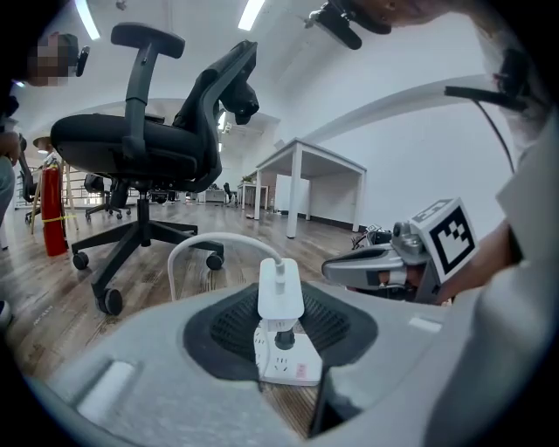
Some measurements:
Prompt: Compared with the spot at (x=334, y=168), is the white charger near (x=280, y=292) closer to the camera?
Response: yes

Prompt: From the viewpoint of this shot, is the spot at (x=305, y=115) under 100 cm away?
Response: no

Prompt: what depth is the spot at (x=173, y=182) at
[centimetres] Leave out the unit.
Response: 39.6

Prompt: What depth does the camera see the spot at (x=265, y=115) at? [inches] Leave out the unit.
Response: 92.0

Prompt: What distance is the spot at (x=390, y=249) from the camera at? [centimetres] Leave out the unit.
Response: 14.6

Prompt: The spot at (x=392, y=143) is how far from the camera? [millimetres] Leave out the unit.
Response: 979

